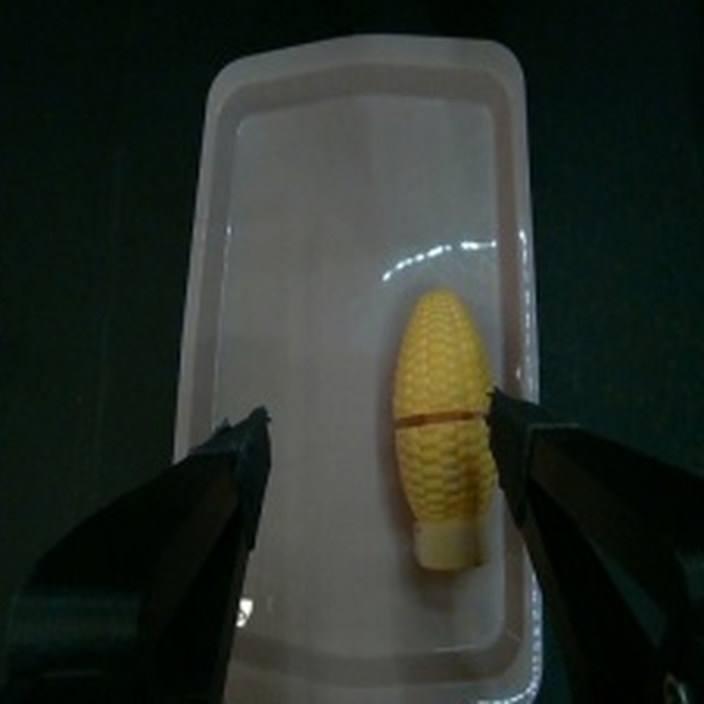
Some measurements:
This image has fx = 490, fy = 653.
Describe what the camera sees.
A pale, shallow tray with rounded corners lies on a dark surface, and a yellow toy corn cob rests on its right side. Two dark gripper fingers reach in from the lower left and lower right. The scene is dimly lit, with a few bright reflections on the tray.
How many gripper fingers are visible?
Two
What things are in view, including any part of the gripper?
A toy corn cob, a pale tray, two gripper fingers and a dark surface
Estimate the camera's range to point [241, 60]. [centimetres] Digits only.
24.1
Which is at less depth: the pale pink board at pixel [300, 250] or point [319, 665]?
point [319, 665]
